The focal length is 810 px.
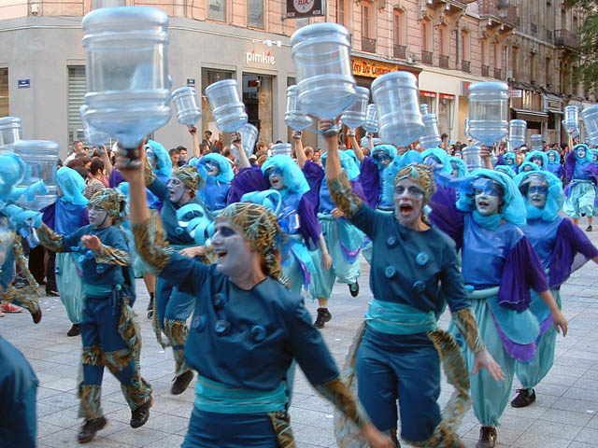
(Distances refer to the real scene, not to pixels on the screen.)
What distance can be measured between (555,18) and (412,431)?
55883mm

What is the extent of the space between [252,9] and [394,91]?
18.8m

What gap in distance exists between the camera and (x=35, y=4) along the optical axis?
69.0 feet

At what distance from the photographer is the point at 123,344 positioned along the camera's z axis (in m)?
5.71

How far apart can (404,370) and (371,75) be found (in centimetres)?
2767

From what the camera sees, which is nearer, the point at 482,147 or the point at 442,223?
the point at 442,223

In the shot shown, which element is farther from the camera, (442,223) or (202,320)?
(442,223)

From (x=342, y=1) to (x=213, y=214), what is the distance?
23.1m

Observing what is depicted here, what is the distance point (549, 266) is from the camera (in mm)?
6398

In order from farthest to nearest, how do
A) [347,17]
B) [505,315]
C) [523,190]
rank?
[347,17]
[523,190]
[505,315]

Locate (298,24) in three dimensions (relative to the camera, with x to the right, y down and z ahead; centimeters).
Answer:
(-2, -662, 2683)

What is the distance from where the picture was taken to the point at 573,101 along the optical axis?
56.5m

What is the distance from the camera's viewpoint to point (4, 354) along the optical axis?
2.78 meters

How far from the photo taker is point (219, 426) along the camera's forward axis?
3199 millimetres

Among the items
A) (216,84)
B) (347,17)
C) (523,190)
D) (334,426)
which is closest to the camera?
(334,426)

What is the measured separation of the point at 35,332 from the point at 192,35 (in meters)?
14.7

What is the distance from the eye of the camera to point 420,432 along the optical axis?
4.38m

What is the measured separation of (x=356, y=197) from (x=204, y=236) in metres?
2.36

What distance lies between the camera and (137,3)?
22.3 meters

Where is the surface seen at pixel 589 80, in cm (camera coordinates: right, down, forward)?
(1772, -876, 4941)

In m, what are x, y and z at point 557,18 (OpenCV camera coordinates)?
(17.78, -14.18, 55.69)

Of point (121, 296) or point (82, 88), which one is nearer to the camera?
point (121, 296)

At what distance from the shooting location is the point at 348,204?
456cm
